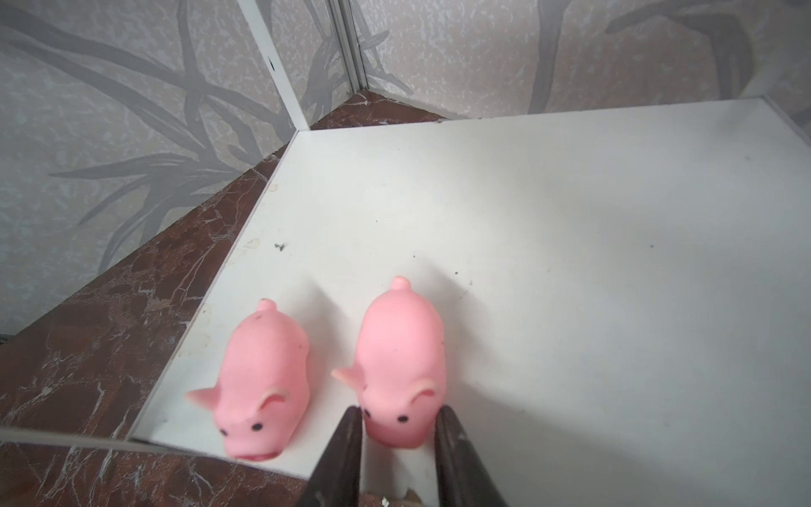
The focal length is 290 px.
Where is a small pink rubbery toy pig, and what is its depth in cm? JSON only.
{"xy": [257, 400], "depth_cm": 9.0}
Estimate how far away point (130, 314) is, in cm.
37.2
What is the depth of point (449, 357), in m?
0.111
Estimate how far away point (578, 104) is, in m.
0.373
